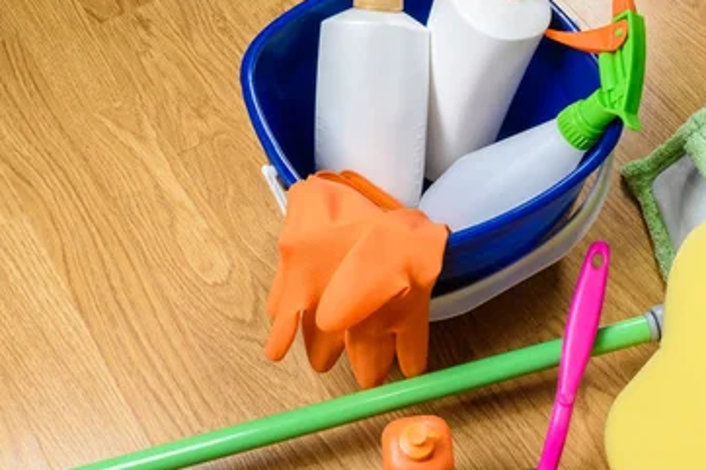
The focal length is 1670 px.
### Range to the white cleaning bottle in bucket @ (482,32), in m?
1.161 m

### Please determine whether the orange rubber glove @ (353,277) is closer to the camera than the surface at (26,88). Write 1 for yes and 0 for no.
1

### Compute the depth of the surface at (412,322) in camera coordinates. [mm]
1179 mm

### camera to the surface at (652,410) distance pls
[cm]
122.5 cm

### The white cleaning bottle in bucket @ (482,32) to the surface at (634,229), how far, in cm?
29.8 cm

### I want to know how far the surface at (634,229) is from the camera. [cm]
139.4 cm

